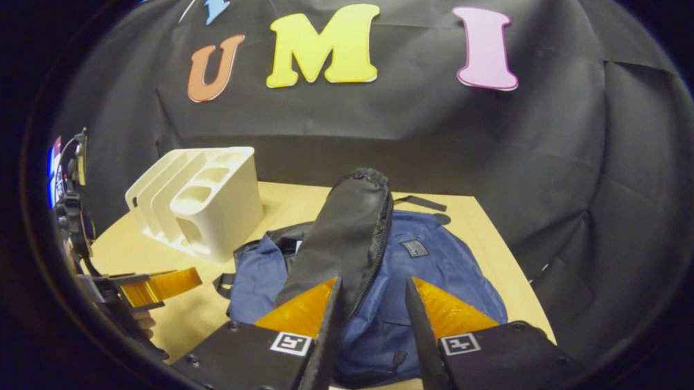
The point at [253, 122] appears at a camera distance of 26.6 inches.
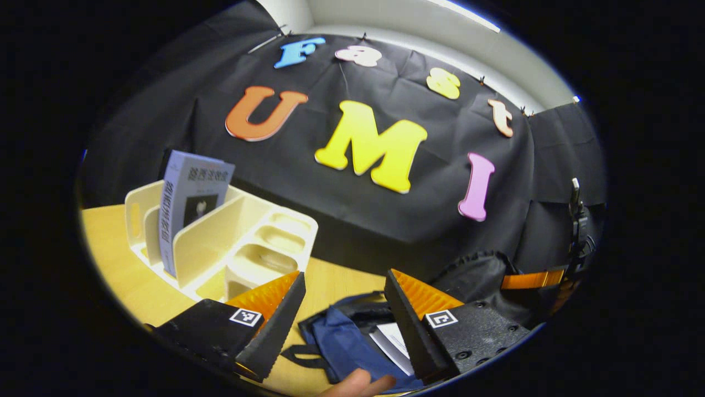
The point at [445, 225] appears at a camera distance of 22.9 inches.
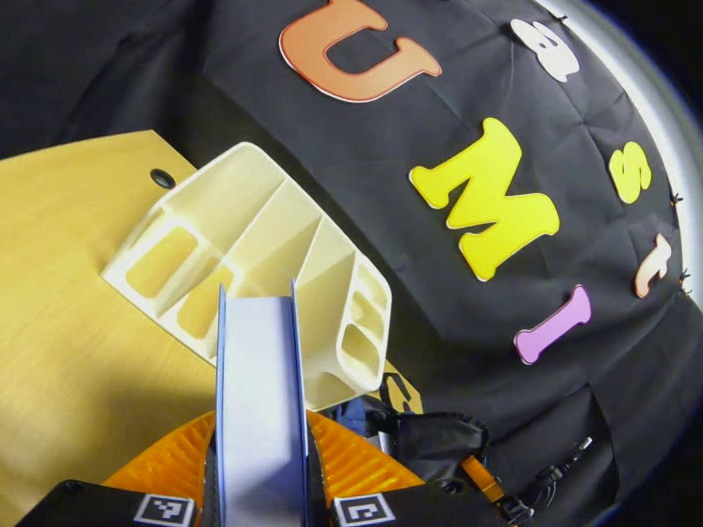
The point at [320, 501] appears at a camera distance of 2.6 inches.
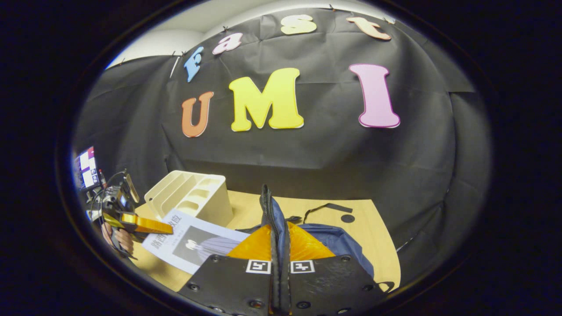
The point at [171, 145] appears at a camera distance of 35.4 inches.
